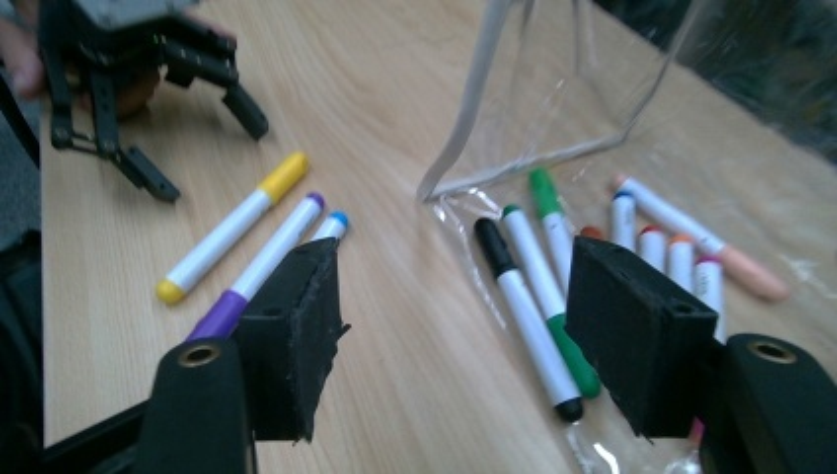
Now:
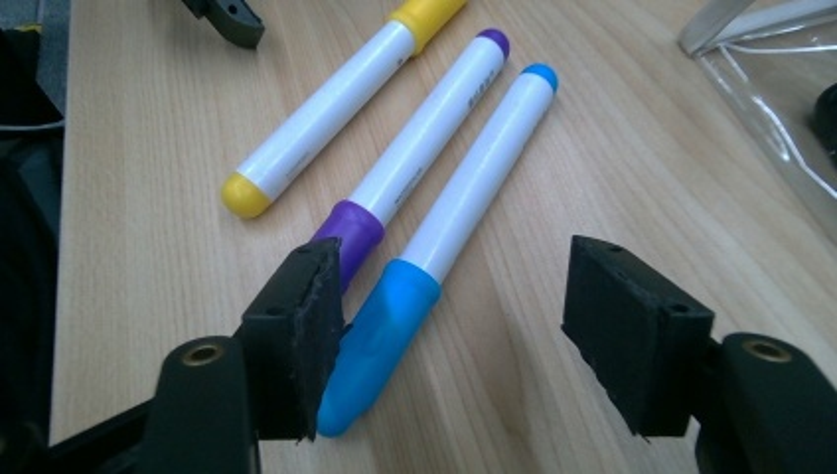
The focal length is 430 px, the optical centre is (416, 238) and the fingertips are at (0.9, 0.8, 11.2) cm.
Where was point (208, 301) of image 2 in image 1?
[146, 352]
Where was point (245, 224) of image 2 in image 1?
[169, 307]
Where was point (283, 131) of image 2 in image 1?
[194, 251]
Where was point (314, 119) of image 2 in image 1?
[213, 244]
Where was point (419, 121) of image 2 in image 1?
[272, 244]
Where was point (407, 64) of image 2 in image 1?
[268, 211]
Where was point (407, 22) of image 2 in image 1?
[266, 190]
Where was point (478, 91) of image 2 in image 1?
[305, 228]
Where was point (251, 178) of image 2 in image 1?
[174, 280]
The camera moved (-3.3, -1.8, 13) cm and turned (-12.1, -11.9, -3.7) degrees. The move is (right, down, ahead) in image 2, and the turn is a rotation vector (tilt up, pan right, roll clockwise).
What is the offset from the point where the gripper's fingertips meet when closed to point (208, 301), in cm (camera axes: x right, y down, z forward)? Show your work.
In image 1: (146, 352)
Lens distortion: small
With the camera's turn undone = (146, 352) rotated by (12.1, 11.9, 3.7) degrees = (260, 239)
Parallax in y = 239 - 301 = -62 px
Pixels from centre = 239 - 238 = 1 px
Depth = (focal length * move down - pixels from centre * move ahead) / parallax = (430 * (-1.8) - 1 * 13) / (-62) = (-774 - 13) / (-62) = -787 / (-62) = 12.7 cm
Right of the camera = (x - centre x) * depth / focal length = (208 - 416) * 12.7 / 430 = -6.1 cm
Down from the camera = (y - centre y) * depth / focal length = (301 - 238) * 12.7 / 430 = 1.9 cm
Offset = (right, down, depth) - fingertips = (-6.1, 1.9, 12.7) - (0.9, 0.8, 11.2) = (-7.0, 1.1, 1.5) cm
Is that point where the fingertips would close? no
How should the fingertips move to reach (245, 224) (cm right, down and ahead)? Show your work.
In image 1: (169, 307)
Lens distortion: small, but the shift is too small to rely on once the turn is undone
Estimated depth ≈ 14.1 cm
Right of the camera = (x - centre x) * depth / focal length = (245 - 416) * 14.1 / 430 = -5.6 cm
Down from the camera = (y - centre y) * depth / focal length = (224 - 238) * 14.1 / 430 = -0.5 cm
Offset = (right, down, depth) - fingertips = (-5.6, -0.5, 14.1) - (0.9, 0.8, 11.2) = (-6.5, -1.3, 2.9) cm
Is that point where the fingertips would close? no
